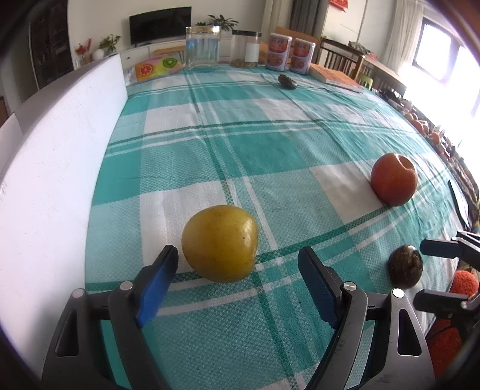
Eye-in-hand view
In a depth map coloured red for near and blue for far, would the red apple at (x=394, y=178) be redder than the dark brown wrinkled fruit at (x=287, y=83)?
yes
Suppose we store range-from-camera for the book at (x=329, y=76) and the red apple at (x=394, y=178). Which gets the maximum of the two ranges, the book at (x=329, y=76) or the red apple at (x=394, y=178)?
the book
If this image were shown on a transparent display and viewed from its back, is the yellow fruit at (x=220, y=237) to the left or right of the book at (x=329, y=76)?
right
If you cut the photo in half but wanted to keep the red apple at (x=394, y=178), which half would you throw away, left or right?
left
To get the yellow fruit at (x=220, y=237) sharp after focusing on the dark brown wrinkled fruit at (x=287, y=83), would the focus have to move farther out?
no
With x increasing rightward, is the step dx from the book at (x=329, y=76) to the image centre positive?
no
